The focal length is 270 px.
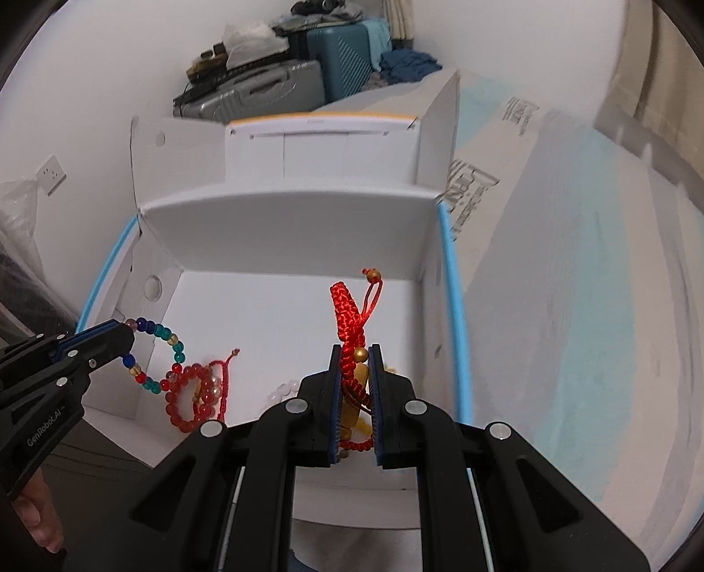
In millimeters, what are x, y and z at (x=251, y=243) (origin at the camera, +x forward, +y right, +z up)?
(282, -110, 47)

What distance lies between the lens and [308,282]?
31.6 centimetres

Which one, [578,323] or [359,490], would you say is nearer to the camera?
[359,490]

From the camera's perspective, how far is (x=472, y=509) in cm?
3.9

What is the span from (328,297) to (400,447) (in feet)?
0.792

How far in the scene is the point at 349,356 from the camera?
0.117 metres

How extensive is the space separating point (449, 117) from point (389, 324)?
213 millimetres

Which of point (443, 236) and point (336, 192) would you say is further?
point (336, 192)

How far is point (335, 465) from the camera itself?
0.674 feet

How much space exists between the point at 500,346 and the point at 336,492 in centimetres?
21.9

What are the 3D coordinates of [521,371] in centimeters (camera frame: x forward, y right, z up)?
(23.7, 17.7, -9.0)

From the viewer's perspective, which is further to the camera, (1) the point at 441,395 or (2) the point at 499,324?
(2) the point at 499,324

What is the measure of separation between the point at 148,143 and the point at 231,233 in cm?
18.0

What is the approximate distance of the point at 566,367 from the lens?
0.230m

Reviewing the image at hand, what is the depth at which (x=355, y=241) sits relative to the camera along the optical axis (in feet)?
0.875

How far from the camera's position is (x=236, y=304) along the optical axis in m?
0.305

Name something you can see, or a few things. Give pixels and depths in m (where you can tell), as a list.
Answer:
- red bead bracelet (192,397)
- light blue-white cover (574,308): 0.272 m
- red braided cord bracelet (349,326)

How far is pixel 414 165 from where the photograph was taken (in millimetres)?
408
